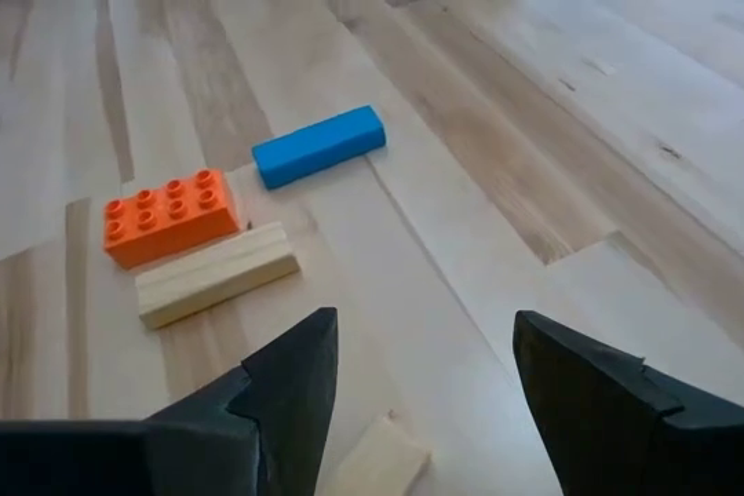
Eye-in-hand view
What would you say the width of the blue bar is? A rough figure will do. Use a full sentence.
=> A grasp on the blue bar requires a jaw opening of about 27 mm.
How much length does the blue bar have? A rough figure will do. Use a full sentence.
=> The overall length of the blue bar works out to 74 mm.
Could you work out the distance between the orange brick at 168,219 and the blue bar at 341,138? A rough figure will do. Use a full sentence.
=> The estimated distance from the blue bar at 341,138 to the orange brick at 168,219 is 102 mm.
